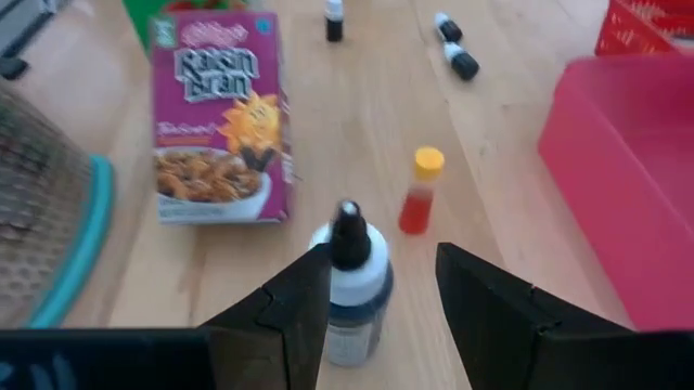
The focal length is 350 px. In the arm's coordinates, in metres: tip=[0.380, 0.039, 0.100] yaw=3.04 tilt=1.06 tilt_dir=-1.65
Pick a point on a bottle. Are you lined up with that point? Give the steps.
Bottle: pixel (349, 275)
Going straight down, the gripper lands at: (381, 269)
Gap right in the image ≈ -0.010 m
Gap up in the image ≈ -0.003 m
Image right, in the arm's axes = (cos(yaw), sin(yaw)) = (cos(3.04), sin(3.04)) = (-0.995, 0.101)
Image up, in the arm's axes = (-sin(yaw), cos(yaw)) = (-0.101, -0.995)
Move = gap right × image right + gap up × image up = -0.010 × (-0.995, 0.101) + (-0.003) × (-0.101, -0.995) = (0.010, 0.002) m
Target = tip + move = (0.380, 0.039) + (0.010, 0.002) = (0.390, 0.041) m
Length of the move = √(0.010² + 0.002²) = 0.010 m
Lined up (within 0.02 m)? 0.010 < 0.02, so yes
